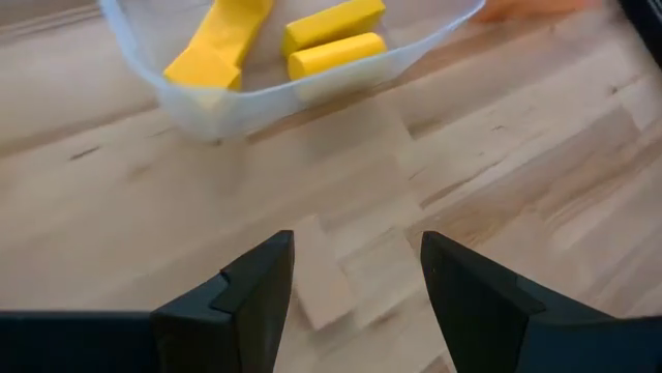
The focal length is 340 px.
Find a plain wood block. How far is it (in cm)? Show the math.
Position in the image: (323, 288)
Endpoints: (292, 227), (337, 318)
Apparent size = sqrt((337 - 292)**2 + (318 - 227)**2) = 102 px
True size ~ 6.3 cm
Depth = focal length * true size / apparent size = 340 * 6.3 / 102 = 21.0 cm
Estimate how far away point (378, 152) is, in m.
0.24
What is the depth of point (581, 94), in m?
0.32
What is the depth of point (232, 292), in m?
0.07
